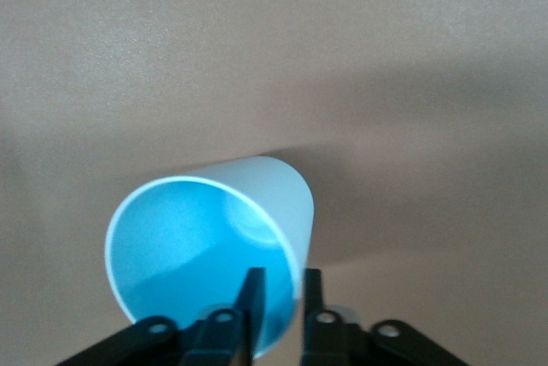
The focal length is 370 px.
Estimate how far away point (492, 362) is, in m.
0.255
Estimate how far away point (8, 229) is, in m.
0.218
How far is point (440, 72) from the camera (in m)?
0.202
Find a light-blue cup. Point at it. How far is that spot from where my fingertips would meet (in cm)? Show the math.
Where the fingertips would meet: at (283, 303), depth: about 16.4 cm
Light-blue cup: at (187, 235), depth: about 18.5 cm
Ahead = object depth - fingertip depth = 18.5 - 16.4 = 2.1 cm
Right of the fingertips: about -4.9 cm
Down from the fingertips: about -2.6 cm
Straight-line distance = sqrt(ahead^2 + right^2 + down^2) = sqrt(2.1^2 + (-4.9)^2 + (-2.6)^2) = 5.9 cm
